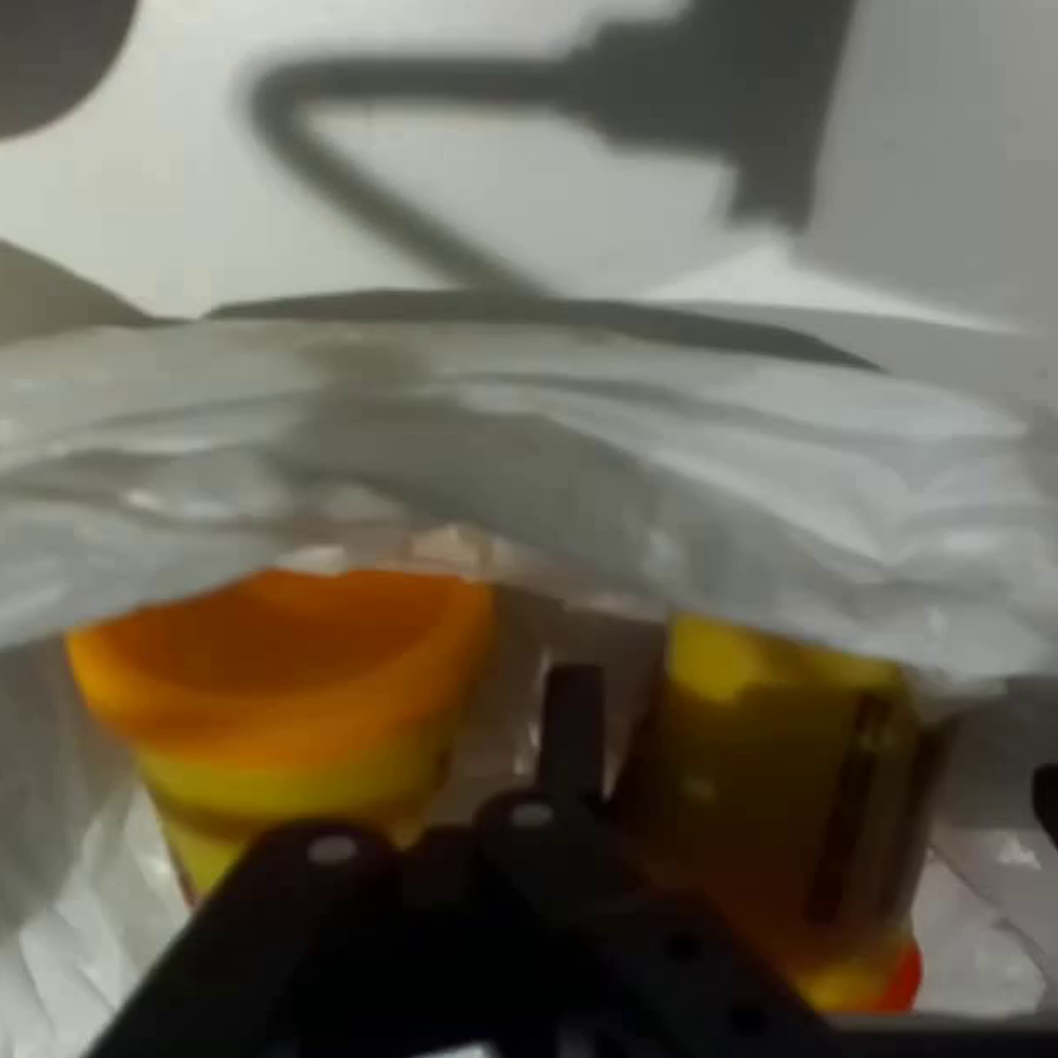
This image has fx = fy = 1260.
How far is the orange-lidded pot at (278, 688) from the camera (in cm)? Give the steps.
Actual span ≈ 4.2 cm
Edge pixels: (137, 760), (479, 669)
Span in the image = √((479 - 137)² + (760 - 669)²) = 354 px
Distance = focal length · actual span / span in the image = 1260 · 4.2 / 354 = 14.9 cm
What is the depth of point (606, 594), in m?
0.169
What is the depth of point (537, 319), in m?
0.165
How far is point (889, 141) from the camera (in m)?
0.153
